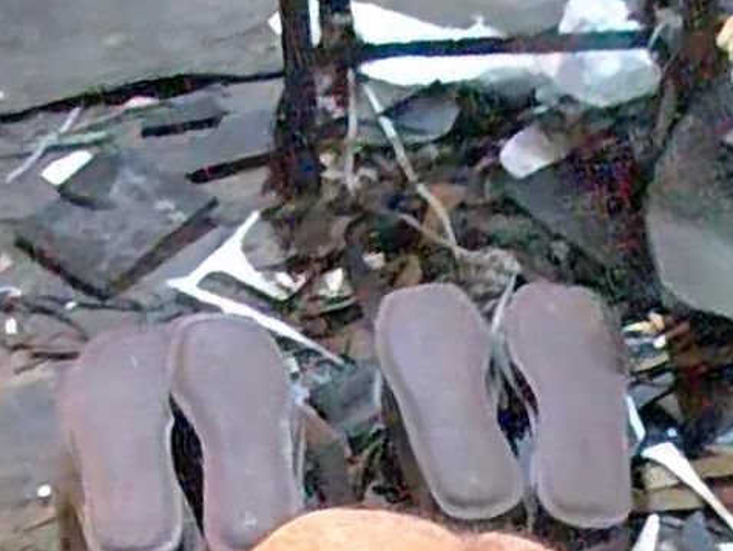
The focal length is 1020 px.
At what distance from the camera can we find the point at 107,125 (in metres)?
1.220

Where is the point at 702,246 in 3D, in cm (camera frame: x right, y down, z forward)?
(30.8, -2.7, 94.5)

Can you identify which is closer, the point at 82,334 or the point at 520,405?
the point at 520,405

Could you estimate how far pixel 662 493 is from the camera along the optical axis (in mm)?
785

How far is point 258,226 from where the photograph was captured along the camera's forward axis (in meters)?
1.057

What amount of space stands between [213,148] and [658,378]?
23.15 inches

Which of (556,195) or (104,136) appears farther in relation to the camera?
(104,136)

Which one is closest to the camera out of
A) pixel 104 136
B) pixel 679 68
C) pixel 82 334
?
pixel 82 334

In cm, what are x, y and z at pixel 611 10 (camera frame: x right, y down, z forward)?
(26.3, -28.5, 110.0)

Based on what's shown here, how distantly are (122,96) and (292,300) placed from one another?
414 mm

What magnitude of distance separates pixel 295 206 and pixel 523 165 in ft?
0.807

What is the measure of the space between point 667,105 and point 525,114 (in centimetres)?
17.9

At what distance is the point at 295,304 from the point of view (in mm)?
981

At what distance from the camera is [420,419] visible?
843mm

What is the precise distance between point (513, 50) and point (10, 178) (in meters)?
0.604

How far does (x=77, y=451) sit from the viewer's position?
0.835 metres

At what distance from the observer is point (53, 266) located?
1070mm

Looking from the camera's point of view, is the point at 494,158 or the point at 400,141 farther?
the point at 400,141

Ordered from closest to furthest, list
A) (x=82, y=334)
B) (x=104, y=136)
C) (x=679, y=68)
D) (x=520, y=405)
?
(x=520, y=405), (x=82, y=334), (x=679, y=68), (x=104, y=136)

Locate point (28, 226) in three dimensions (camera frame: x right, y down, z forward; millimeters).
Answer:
(-379, -55, 1140)

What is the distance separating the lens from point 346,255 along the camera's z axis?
1016 mm

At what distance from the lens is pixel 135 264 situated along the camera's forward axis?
1085 mm

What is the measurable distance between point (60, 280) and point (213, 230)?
0.540ft
